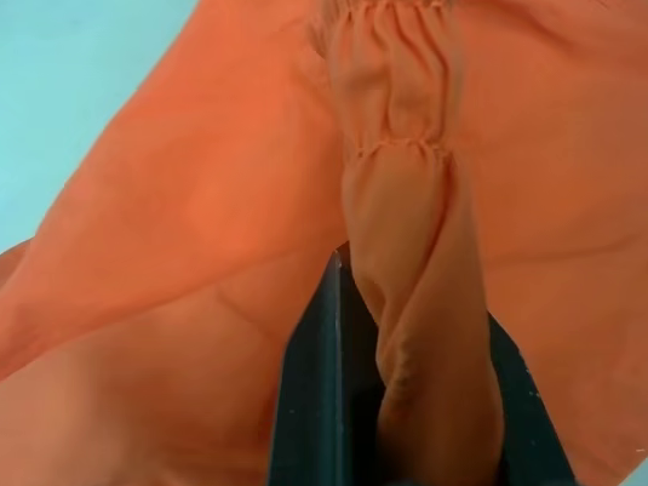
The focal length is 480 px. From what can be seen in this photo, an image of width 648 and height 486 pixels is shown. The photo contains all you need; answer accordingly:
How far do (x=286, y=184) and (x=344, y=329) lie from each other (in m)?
0.049

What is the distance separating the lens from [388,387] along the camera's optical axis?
0.063 metres

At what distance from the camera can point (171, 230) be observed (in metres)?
0.106

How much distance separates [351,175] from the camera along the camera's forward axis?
6.8 centimetres

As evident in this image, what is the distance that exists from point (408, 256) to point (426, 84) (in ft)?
0.081

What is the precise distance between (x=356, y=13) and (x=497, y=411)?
0.059 metres

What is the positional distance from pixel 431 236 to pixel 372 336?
16 millimetres

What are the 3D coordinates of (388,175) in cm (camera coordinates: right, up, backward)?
(0.9, 0.9, -6.3)

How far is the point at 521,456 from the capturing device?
2.28 inches

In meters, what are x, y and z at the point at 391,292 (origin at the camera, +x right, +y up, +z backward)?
(0.009, -0.007, -0.064)

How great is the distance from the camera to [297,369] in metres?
0.064

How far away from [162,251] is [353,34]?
62 millimetres

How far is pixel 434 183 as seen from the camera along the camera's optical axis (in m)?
0.062

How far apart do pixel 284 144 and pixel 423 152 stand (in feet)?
0.176

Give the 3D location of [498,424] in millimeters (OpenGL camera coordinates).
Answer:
(22, -23, -61)

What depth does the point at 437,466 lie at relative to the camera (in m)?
0.061

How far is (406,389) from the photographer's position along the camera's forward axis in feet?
0.202

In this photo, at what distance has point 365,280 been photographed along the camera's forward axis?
6.7cm
